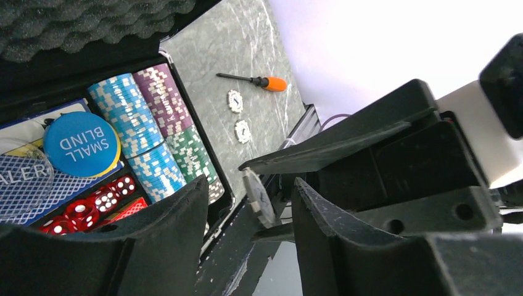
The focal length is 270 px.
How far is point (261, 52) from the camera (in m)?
0.527
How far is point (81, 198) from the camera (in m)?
0.208
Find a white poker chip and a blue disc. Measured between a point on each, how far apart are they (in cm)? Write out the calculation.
White poker chip: pixel (242, 131), depth ≈ 43.5 cm
Blue disc: pixel (81, 139), depth ≈ 19.8 cm
Gap in the image plane ≈ 10.8 cm
Depth gap = 43.5 - 19.8 = 23.7 cm
Total distance = √(gap in the image plane² + depth gap²) = √(10.8² + 23.7²) = 26.0 cm
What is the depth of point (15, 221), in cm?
16.9
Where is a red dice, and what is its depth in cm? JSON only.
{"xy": [82, 214], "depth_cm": 20.5}
